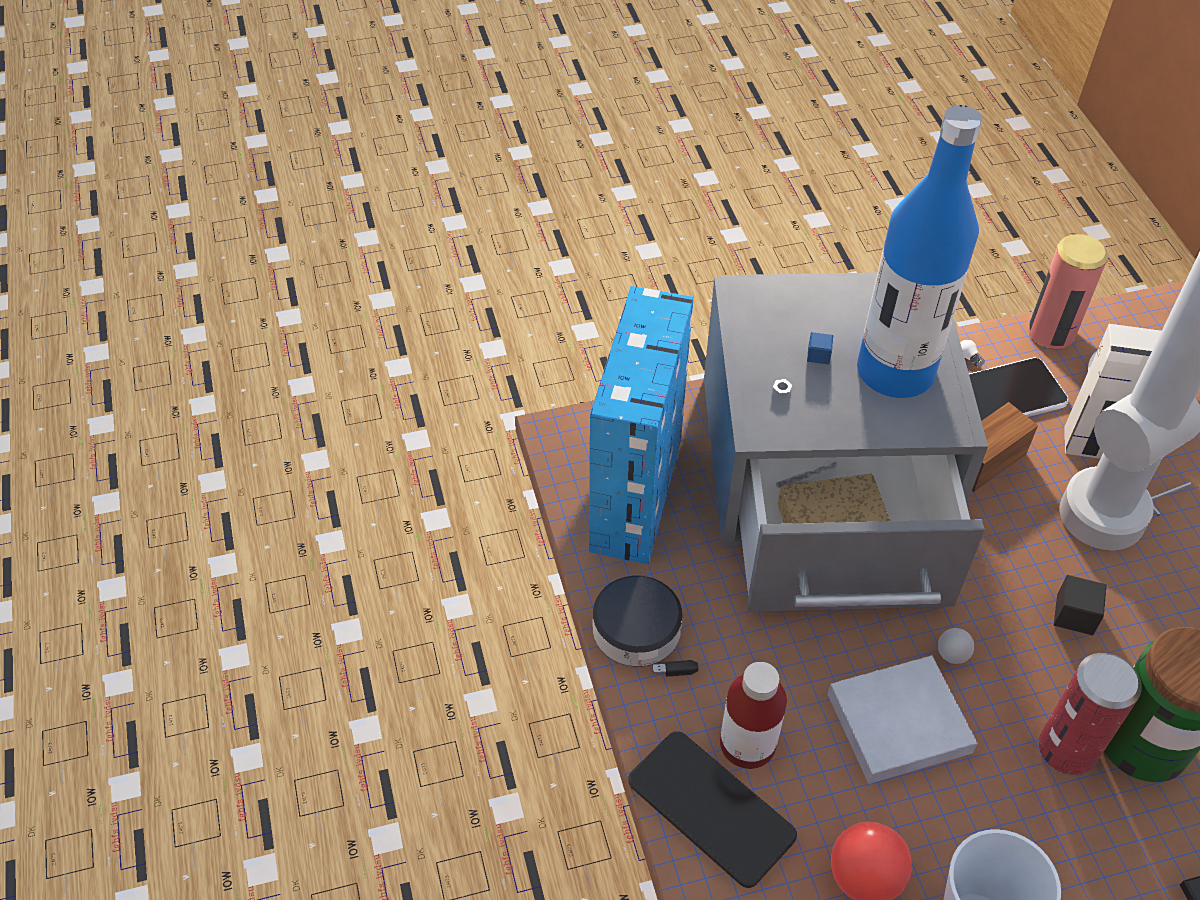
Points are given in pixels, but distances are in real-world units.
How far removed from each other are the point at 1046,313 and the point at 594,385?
3.206 ft

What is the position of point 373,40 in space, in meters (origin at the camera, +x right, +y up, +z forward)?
(-0.486, 0.879, 2.973)

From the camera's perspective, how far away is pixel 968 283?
2.534m

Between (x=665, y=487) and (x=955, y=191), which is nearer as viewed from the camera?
(x=955, y=191)

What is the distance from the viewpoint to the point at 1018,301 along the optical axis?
250.7cm

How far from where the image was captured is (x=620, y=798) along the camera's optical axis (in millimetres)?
1907

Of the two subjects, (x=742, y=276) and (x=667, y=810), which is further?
(x=742, y=276)

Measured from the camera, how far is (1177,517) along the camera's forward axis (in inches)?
56.23

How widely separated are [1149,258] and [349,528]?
1.548 meters

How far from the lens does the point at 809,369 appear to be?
1340 mm

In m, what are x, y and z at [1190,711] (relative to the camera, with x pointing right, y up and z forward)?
(0.489, -0.216, 1.147)

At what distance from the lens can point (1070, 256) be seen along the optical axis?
1.474 m

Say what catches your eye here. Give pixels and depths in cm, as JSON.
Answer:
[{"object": "nut", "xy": [782, 385], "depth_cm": 132.2}, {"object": "bulb", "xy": [972, 353], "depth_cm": 154.6}]

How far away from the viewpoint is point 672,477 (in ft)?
4.771

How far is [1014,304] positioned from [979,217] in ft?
0.760

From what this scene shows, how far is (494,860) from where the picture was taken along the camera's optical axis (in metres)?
1.851

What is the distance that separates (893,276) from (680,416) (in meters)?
0.295

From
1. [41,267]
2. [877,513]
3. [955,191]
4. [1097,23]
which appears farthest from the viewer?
[1097,23]
